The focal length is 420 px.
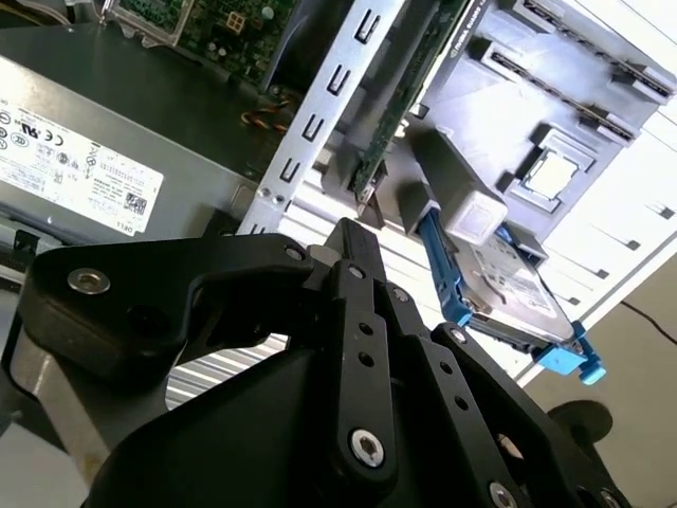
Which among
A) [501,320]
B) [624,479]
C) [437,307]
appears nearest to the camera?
[501,320]

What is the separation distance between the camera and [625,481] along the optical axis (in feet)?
7.265

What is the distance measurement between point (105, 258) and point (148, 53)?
250 millimetres

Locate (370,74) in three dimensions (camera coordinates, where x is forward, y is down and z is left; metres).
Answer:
(0.327, -0.140, -0.026)

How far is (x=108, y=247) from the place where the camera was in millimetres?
82

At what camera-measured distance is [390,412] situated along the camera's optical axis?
7.1cm

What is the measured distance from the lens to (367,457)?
0.199ft

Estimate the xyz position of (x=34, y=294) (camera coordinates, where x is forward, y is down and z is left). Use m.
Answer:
(0.066, 0.007, 0.048)

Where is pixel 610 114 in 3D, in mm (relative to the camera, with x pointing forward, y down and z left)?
(314, -105, -208)

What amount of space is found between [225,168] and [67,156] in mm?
76

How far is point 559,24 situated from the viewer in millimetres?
289

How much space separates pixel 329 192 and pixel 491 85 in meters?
0.158

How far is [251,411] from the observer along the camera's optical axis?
0.220ft

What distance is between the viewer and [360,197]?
0.291 meters

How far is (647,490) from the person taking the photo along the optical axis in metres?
2.261

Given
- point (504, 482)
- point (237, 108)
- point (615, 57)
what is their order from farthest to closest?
1. point (615, 57)
2. point (237, 108)
3. point (504, 482)

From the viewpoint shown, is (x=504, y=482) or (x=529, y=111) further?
(x=529, y=111)

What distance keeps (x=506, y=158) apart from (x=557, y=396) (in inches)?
73.73

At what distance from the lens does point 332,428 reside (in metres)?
0.063

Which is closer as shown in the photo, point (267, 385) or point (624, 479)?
point (267, 385)

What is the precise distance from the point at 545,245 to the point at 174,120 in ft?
1.156

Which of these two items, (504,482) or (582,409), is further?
(582,409)

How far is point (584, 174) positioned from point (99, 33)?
1.247ft
